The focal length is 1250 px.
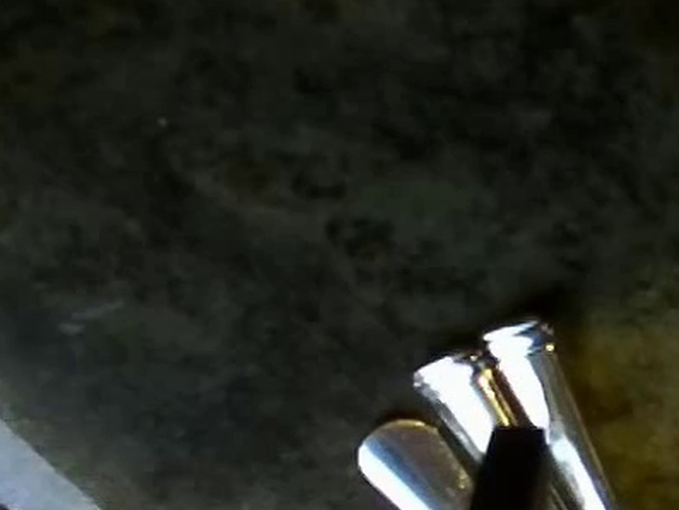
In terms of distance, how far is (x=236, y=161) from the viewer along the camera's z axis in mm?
264

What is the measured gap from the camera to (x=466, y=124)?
0.250 m

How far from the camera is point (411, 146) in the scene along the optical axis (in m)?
0.254

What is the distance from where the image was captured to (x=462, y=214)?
25.6cm

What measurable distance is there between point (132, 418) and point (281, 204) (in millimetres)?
63

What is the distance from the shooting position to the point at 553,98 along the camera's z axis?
24.4 centimetres

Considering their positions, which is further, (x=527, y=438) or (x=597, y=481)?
(x=597, y=481)

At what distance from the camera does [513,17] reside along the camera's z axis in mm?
241

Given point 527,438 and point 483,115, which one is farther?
point 483,115

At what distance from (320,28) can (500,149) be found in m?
0.041

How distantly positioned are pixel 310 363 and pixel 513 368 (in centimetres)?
4.4

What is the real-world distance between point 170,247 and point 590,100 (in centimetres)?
9.2

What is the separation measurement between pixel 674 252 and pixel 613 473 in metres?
0.054

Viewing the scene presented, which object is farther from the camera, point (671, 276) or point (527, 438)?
point (671, 276)

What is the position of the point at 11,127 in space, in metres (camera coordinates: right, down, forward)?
(-0.062, -0.025, 0.273)

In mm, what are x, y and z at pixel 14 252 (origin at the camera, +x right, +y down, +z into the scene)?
(-64, 0, 283)

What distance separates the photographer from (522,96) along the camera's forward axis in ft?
0.804

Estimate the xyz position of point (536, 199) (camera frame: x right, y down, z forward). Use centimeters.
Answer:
(3.9, -1.1, 25.1)

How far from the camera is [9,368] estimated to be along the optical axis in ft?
0.966

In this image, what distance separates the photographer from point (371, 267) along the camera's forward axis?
265mm

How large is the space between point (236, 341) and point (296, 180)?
3.9cm
